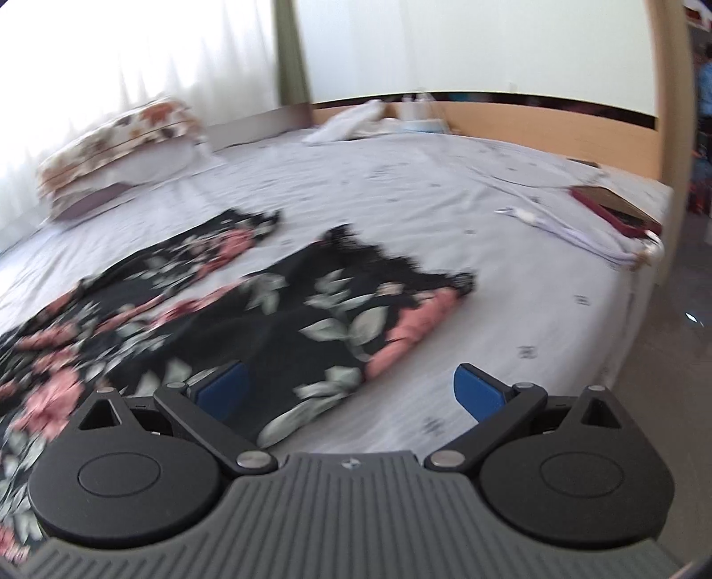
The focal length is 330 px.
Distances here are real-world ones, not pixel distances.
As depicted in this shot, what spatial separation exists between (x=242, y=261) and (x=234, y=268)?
0.052 ft

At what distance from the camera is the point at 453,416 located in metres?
0.17

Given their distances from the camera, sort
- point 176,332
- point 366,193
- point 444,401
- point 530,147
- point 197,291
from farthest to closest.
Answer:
point 530,147 > point 366,193 > point 197,291 > point 176,332 > point 444,401

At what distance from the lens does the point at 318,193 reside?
21.76 inches

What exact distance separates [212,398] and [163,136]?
1.24 metres

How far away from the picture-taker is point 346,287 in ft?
0.96

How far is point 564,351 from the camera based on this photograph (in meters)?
0.19

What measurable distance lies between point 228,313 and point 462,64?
2.968 ft

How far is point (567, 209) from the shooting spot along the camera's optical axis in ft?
1.18

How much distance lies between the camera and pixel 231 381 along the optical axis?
0.11m

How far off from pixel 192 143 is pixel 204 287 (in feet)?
3.27

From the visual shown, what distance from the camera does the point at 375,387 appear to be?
0.20 m

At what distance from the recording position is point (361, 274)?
30.8cm

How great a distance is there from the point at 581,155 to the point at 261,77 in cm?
156.9

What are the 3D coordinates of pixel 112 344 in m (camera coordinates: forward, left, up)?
(0.263, 0.238, -0.063)

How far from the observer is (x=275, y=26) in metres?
1.37

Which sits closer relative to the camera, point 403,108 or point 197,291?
point 197,291

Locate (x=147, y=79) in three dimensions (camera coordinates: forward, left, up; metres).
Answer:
(1.178, 1.012, 0.998)

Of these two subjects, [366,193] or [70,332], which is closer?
[70,332]

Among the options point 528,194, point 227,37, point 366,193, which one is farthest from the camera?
point 227,37

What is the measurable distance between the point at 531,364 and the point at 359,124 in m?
1.00

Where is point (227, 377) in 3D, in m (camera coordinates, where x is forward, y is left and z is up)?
(0.111, 0.045, -0.035)

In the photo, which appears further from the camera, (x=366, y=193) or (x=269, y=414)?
(x=366, y=193)
